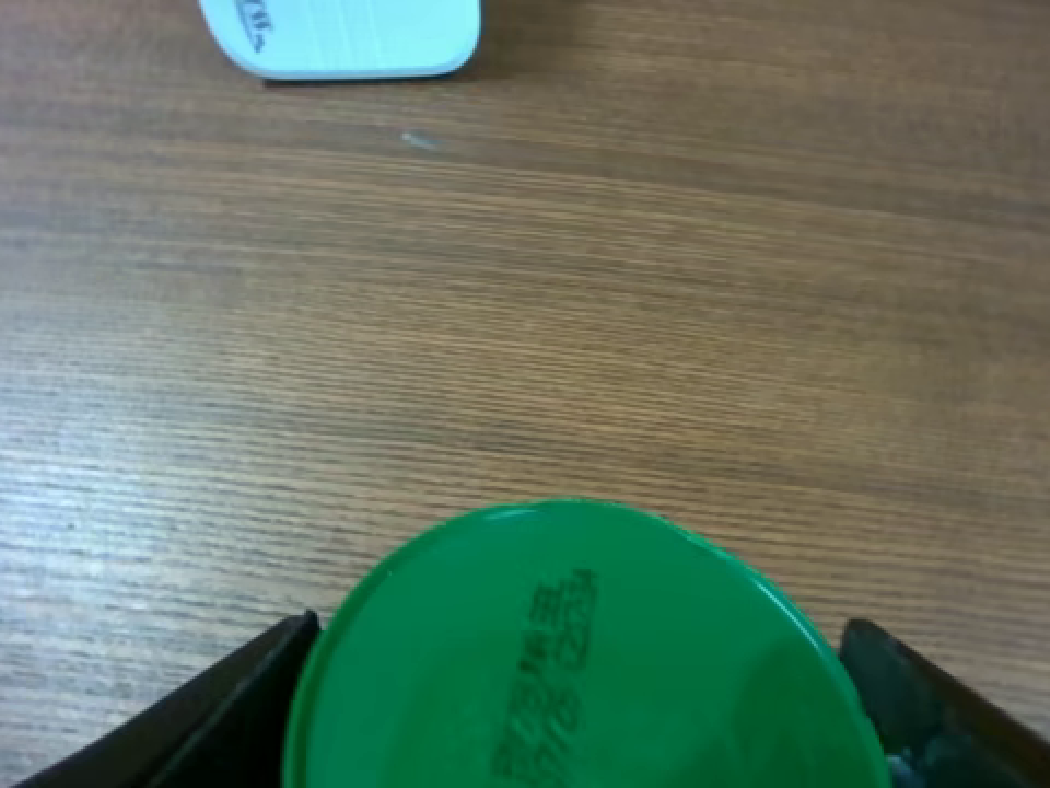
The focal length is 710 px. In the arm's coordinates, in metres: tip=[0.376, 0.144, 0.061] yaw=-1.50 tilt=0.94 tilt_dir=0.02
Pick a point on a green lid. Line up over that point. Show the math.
Green lid: pixel (558, 653)
Where the gripper would land: (578, 652)
Offset right in the image ~ -0.003 m
Offset up in the image ~ -0.003 m
Image right, in the arm's axes = (cos(yaw), sin(yaw)) = (cos(-1.50), sin(-1.50)) = (0.071, -0.997)
Image up, in the arm's axes = (-sin(yaw), cos(yaw)) = (0.997, 0.071)
Move = offset right * image right + offset up * image up = -0.003 * (0.071, -0.997) + (-0.003) * (0.997, 0.071) = (-0.003, 0.003) m
New position = tip + move = (0.376, 0.144) + (-0.003, 0.003) = (0.373, 0.147) m
Distance to move = sqrt((-0.003)**2 + 0.003**2) = 0.004 m
Already lined up (within 0.02 m)? 0.004 < 0.02, so yes
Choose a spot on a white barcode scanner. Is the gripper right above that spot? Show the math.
White barcode scanner: pixel (292, 40)
Where the gripper would land: (578, 652)
Offset right in the image ~ -0.095 m
Offset up in the image ~ 0.203 m
Image right, in the arm's axes = (cos(yaw), sin(yaw)) = (cos(-1.50), sin(-1.50)) = (0.071, -0.997)
Image up, in the arm's axes = (-sin(yaw), cos(yaw)) = (0.997, 0.071)
Move = offset right * image right + offset up * image up = -0.095 * (0.071, -0.997) + 0.203 * (0.997, 0.071) = (0.196, 0.109) m
New position = tip + move = (0.376, 0.144) + (0.196, 0.109) = (0.572, 0.253) m
Distance to move = sqrt(0.196**2 + 0.109**2) = 0.224 m
Lined up (within 0.02 m)? 0.224 >= 0.02, so no
